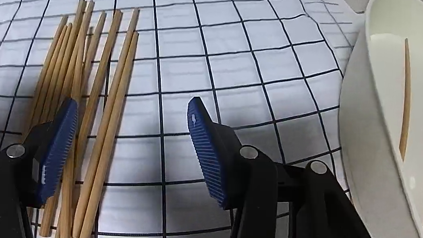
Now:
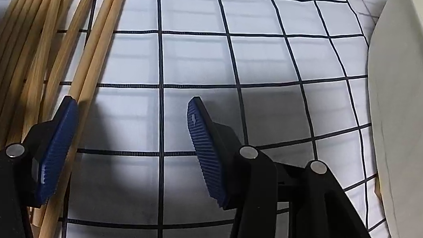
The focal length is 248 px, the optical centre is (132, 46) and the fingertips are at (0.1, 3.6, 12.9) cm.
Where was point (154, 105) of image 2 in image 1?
[158, 148]
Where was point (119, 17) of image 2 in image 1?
[129, 83]
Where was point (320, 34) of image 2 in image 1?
[295, 76]
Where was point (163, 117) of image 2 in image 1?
[163, 158]
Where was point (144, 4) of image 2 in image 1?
[147, 70]
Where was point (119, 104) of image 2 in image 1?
[131, 150]
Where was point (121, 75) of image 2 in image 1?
[132, 128]
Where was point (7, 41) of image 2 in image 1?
[42, 105]
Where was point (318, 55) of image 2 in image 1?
[292, 96]
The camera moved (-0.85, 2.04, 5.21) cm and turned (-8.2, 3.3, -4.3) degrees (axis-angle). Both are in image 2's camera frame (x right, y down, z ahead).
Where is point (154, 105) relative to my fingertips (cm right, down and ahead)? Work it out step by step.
In image 1: (158, 148)
Lens distortion: small
With the camera's turn undone = (158, 148) rotated by (8.2, -3.3, 4.3) degrees = (137, 109)
Shift in x = 137 - 154 = -17 px
Pixels from centre = 137 - 132 = 5 px
Depth = (focal length × move right - pixels from centre × move ahead) / shift = (248 × (-0.85) - 5 × 5.21) / (-17) = (-210.8 - 26.05) / (-17) = -236.85 / (-17) = 13.9 cm
Right of the camera = (x - centre x) × depth / focal length = (154 - 132) × 13.9 / 248 = 1.2 cm
Down from the camera = (y - centre y) × depth / focal length = (105 - 46) × 13.9 / 248 = 3.3 cm
Offset = (right, down, depth) - fingertips = (1.2, 3.3, 13.9) - (0.1, 3.6, 12.9) = (1.1, -0.3, 1.0) cm
Is that point where the fingertips would close? maybe
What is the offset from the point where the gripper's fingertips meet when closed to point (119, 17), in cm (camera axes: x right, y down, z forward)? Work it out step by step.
In image 1: (129, 83)
Lens distortion: small
With the camera's turn undone = (129, 83) rotated by (8.2, -3.3, 4.3) degrees = (113, 46)
Shift in y = 46 - 17 = 29 px
Pixels from centre = 46 - 46 = 0 px
Depth = (focal length × move down - pixels from centre × move ahead) / shift = (248 × 2.04 - 0 × 5.21) / 29 = (505.92 - 0) / 29 = 505.92 / 29 = 17.4 cm
Right of the camera = (x - centre x) × depth / focal length = (119 - 132) × 17.4 / 248 = -0.9 cm
Down from the camera = (y - centre y) × depth / focal length = (17 - 46) × 17.4 / 248 = -2.0 cm
Offset = (right, down, depth) - fingertips = (-0.9, -2.0, 17.4) - (0.1, 3.6, 12.9) = (-1.0, -5.6, 4.5) cm
Is that point where the fingertips would close? no
